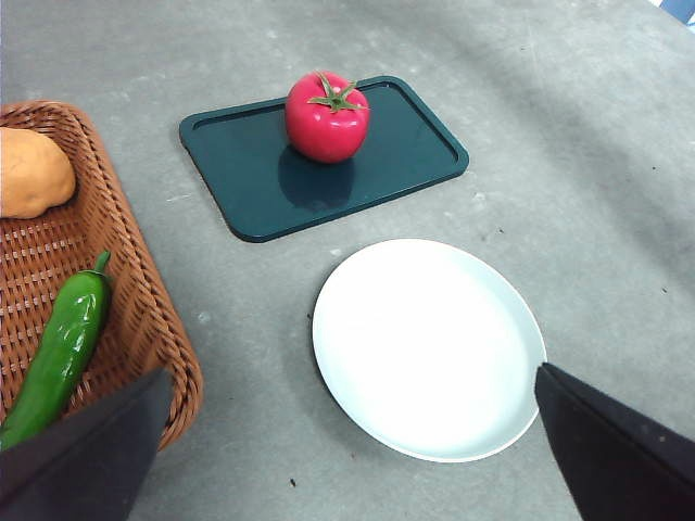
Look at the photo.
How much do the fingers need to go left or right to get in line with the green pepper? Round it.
left 18 cm
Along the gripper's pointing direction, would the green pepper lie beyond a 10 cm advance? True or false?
true
